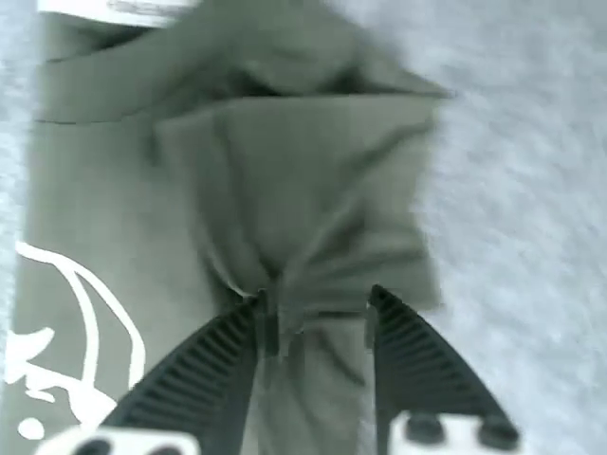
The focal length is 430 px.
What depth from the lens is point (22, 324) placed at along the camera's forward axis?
7.11 inches

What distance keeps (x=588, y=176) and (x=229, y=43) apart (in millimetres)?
133

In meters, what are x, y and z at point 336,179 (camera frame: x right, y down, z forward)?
(0.011, -0.016, 0.141)

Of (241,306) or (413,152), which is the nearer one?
(241,306)

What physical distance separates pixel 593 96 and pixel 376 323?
0.113 m

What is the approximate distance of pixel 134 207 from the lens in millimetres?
152

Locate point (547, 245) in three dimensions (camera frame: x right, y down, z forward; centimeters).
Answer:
(9.2, 0.7, 16.1)

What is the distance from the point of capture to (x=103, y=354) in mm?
179

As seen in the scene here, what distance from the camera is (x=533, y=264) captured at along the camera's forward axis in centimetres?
16.3

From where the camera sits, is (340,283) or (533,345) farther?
(533,345)

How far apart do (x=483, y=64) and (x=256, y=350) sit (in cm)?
12.1

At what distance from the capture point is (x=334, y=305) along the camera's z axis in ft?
0.496

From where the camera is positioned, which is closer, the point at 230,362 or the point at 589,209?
the point at 230,362

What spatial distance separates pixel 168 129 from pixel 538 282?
0.146m

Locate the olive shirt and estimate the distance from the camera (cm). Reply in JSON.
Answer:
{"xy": [285, 171], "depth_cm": 14.2}

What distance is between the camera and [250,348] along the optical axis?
0.369 ft

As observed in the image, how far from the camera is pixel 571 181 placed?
15.5 cm

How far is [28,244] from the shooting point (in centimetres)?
16.8
